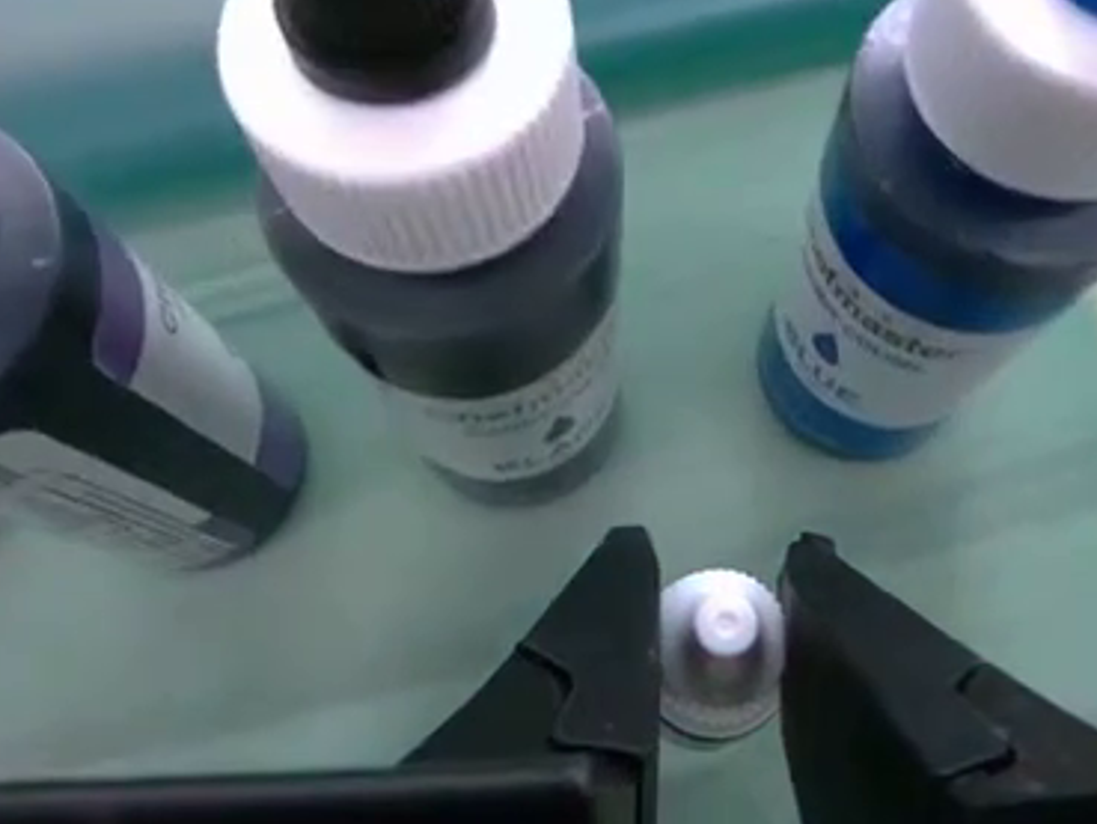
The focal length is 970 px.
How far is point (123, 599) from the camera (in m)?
0.151
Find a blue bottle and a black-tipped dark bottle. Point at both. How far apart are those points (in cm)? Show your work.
Blue bottle: at (1047, 66), depth ≈ 7.4 cm
Black-tipped dark bottle: at (420, 114), depth ≈ 7.0 cm
Difference in the image plane ≈ 4.8 cm
Depth difference = 7.4 − 7.0 = 0.4 cm
Straight-line distance = √(difference in the image plane² + depth difference²) = √(4.8² + 0.4²) = 4.8 cm
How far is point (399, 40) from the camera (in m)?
0.067
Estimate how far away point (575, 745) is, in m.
0.062
